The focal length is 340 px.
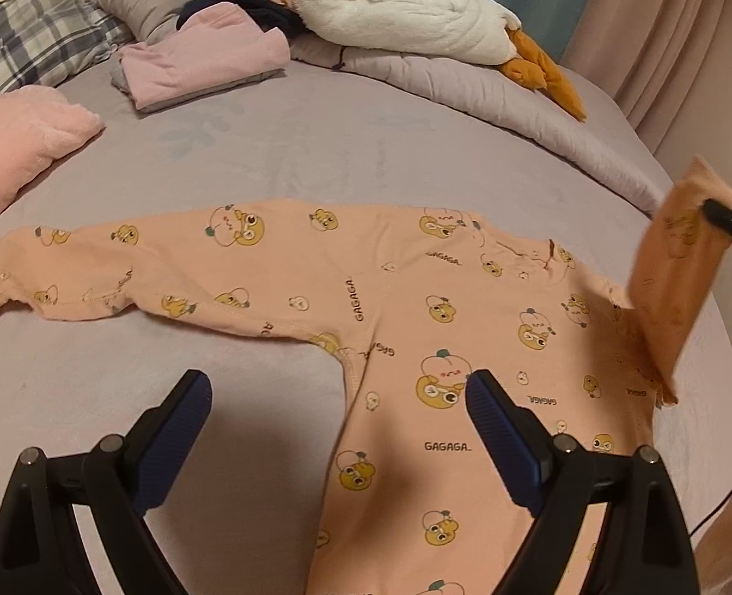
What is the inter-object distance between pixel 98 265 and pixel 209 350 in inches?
4.56

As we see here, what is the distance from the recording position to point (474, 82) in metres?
0.494

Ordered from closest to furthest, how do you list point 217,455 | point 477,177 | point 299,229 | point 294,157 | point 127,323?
point 217,455 → point 127,323 → point 299,229 → point 294,157 → point 477,177

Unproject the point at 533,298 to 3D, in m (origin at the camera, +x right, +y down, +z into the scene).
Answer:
(0.164, 0.002, 0.297)

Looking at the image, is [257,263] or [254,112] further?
[254,112]

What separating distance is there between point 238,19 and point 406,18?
0.282 metres

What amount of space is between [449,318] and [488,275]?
72 mm

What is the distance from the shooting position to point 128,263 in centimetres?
20.0

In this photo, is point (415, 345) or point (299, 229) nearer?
point (415, 345)

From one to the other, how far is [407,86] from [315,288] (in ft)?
1.543

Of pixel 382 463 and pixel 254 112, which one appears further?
pixel 254 112

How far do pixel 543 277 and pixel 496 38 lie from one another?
0.576 metres

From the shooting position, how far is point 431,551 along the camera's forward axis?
15.8 cm

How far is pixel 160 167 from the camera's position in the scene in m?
0.273

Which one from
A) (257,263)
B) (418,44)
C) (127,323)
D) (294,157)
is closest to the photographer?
(127,323)

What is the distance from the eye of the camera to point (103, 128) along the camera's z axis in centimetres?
28.6

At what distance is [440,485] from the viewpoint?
0.184 meters

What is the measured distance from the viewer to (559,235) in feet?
1.270

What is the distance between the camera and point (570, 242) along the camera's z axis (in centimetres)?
38.8

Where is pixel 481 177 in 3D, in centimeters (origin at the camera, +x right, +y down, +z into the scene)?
(15.6, -15.8, 40.8)

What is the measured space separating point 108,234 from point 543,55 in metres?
0.937

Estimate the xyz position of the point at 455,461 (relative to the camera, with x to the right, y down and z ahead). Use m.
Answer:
(0.060, 0.108, 0.196)

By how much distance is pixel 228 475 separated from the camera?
16.1 centimetres
